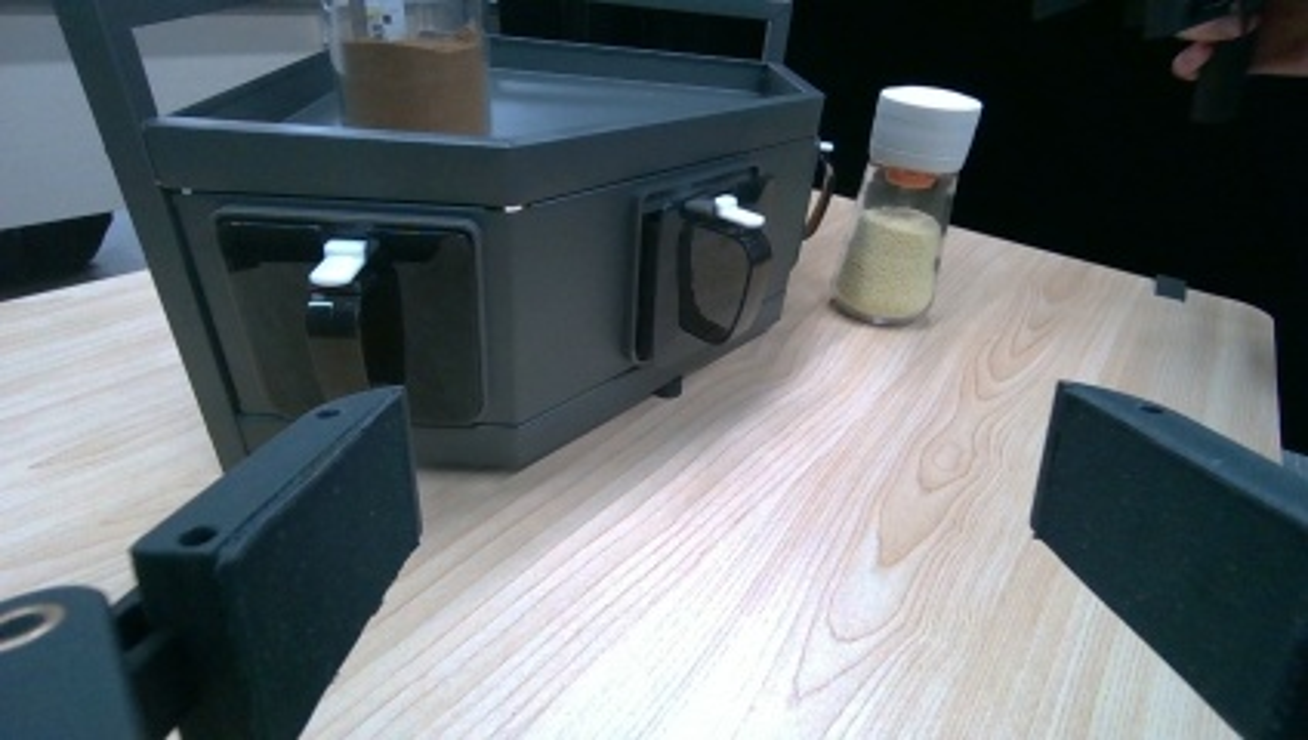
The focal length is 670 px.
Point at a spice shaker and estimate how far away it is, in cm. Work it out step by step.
Position in the image: (923, 124)
Endpoints: (861, 194), (947, 216)
Span in the image = √((947 - 861)² + (216 - 194)²) = 89 px
Real span ≈ 5.7 cm
Distance = focal length · real span / span in the image = 670 · 5.7 / 89 = 42.9 cm
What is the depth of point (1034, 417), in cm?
37.2
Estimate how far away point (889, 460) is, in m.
0.325
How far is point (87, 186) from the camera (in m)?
1.247
